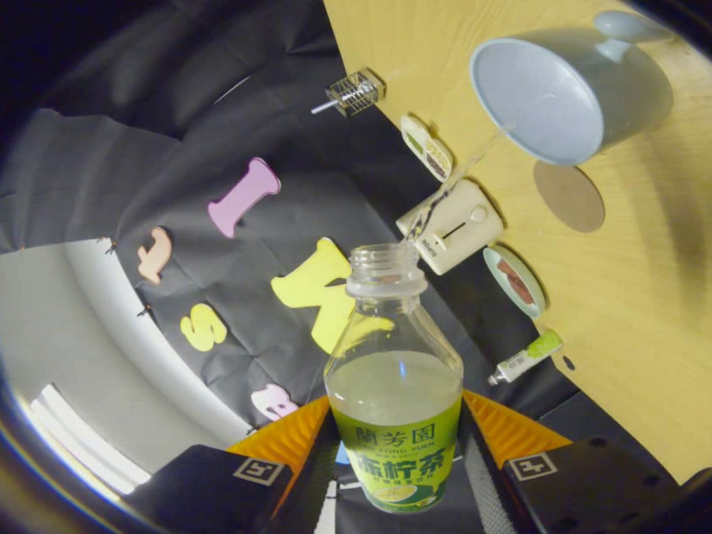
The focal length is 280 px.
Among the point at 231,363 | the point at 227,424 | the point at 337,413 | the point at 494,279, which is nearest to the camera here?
the point at 337,413

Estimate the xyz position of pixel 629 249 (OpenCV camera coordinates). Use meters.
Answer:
(0.279, -0.025, 0.181)

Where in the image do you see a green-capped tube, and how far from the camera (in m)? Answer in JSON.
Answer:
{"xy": [527, 357], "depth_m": 0.501}

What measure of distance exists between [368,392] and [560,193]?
0.328 m

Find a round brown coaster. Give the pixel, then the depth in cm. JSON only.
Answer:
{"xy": [570, 196], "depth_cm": 24.2}

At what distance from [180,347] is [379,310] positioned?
4.698 ft

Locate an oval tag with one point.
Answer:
(426, 147)

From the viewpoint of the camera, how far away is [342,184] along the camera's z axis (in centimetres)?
77.4

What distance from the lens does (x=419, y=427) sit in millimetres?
87

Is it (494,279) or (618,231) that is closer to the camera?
(618,231)

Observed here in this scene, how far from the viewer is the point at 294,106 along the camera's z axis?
0.747 metres

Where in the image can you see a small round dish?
[514,282]

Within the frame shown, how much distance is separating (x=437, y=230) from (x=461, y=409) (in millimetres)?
378

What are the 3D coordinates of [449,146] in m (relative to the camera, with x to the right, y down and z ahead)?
(0.161, -0.257, 0.443)

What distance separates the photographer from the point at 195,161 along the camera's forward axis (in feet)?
2.899

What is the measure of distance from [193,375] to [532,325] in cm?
155.0

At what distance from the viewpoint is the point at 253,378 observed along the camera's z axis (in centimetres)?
105.3

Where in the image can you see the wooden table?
(668, 305)

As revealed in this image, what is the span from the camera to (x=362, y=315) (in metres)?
0.108

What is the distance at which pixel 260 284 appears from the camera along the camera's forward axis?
0.931m

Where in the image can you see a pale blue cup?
(560, 98)

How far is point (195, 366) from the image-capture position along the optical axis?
1130 millimetres

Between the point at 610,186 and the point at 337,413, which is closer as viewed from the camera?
the point at 337,413
